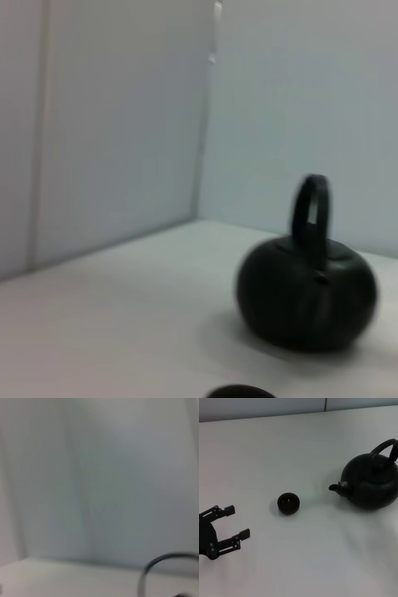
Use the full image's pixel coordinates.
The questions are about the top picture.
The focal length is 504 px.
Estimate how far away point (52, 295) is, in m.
0.541
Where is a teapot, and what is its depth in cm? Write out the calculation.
Location: (305, 290)
Endpoints: (268, 240), (371, 316)
Size in pixels = sqrt((371 - 268)^2 + (316 - 240)^2) = 128 px
True size ≈ 11.1 cm
Depth = focal length * true size / size in pixels = 504 * 11.1 / 128 = 43.7 cm
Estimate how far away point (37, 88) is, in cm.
52.0
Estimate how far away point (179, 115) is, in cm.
75.7
